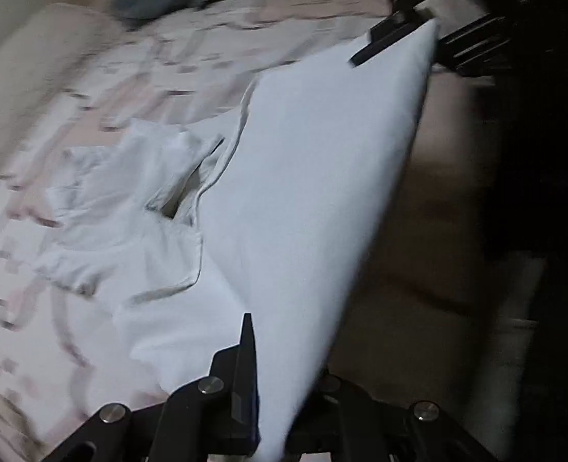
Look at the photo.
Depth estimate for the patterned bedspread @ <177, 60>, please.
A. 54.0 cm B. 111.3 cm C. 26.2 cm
A. 54.0 cm
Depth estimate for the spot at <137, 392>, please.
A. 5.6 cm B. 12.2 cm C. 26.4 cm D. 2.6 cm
C. 26.4 cm
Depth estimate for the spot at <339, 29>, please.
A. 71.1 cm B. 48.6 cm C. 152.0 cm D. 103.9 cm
B. 48.6 cm
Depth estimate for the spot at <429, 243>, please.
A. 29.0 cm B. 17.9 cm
A. 29.0 cm
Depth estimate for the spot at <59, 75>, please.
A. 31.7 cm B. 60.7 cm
B. 60.7 cm
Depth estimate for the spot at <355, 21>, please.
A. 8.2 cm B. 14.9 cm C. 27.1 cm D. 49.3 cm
D. 49.3 cm
